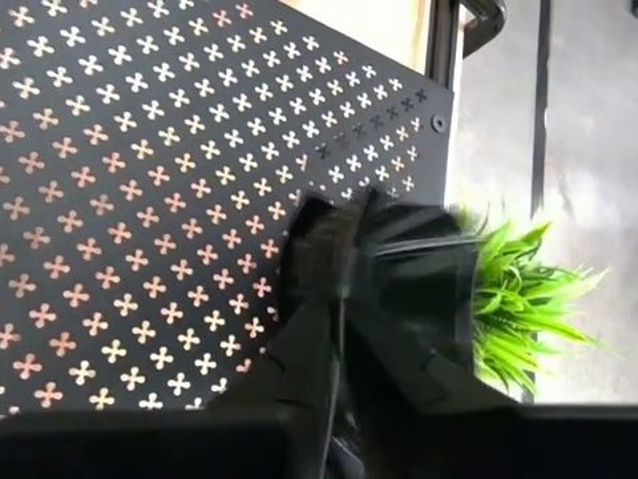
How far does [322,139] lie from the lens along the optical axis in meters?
0.190

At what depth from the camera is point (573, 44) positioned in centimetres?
218.5

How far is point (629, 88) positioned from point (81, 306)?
2.955 metres

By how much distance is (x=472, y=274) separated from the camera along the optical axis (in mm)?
149

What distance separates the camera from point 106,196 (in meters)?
0.145

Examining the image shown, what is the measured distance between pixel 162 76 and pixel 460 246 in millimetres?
124

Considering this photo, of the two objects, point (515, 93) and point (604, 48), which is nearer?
point (515, 93)

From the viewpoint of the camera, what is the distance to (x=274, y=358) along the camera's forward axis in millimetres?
72

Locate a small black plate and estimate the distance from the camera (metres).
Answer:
(403, 268), 0.147 metres

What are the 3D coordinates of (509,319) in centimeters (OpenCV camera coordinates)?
(10.0, 4.3, 23.4)

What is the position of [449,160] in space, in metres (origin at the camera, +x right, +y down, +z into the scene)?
(0.067, -0.040, 0.226)

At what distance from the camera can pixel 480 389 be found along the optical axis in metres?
0.063

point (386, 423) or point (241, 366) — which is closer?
point (386, 423)

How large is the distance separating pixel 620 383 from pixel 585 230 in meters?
0.706

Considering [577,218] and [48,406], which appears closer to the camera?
[48,406]

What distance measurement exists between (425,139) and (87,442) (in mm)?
209

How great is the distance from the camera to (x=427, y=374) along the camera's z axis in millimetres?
67

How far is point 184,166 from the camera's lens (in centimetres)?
15.9
